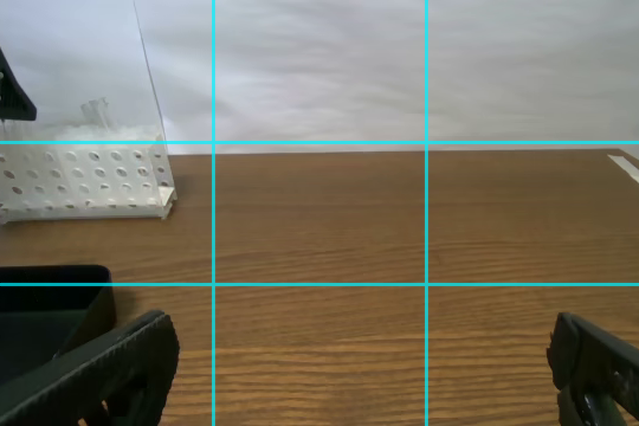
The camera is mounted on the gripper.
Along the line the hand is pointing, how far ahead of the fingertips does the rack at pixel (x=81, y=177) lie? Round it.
31 centimeters.

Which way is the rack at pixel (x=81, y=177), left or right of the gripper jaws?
Left.

